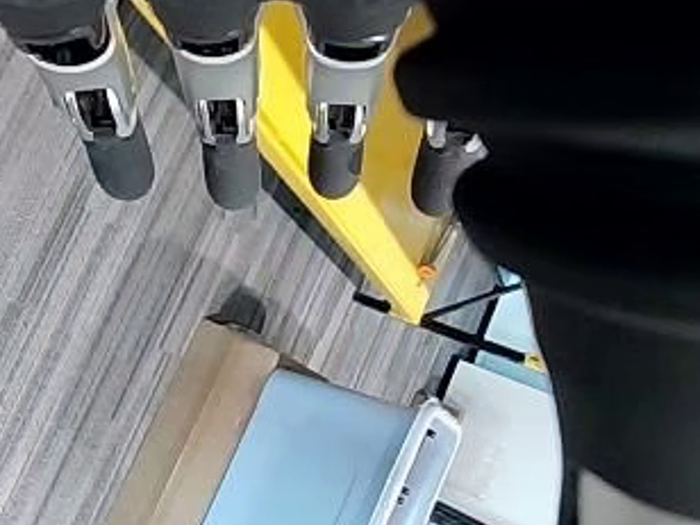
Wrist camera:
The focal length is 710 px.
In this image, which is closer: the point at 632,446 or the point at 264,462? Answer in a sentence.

In the depth comparison of the point at 632,446 and the point at 264,462, the closer one is the point at 632,446.

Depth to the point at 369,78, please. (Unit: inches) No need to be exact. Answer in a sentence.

From where the picture was taken, the point at 369,78 is about 6 inches away.

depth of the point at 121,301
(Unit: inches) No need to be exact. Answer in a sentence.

The range from the camera to the point at 121,301 is 36 inches.

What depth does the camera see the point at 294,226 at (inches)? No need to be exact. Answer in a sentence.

The distance from the camera to the point at 294,226 is 50 inches.

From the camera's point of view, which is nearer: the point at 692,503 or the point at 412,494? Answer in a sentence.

Between the point at 692,503 and the point at 412,494, the one closer to the camera is the point at 692,503.

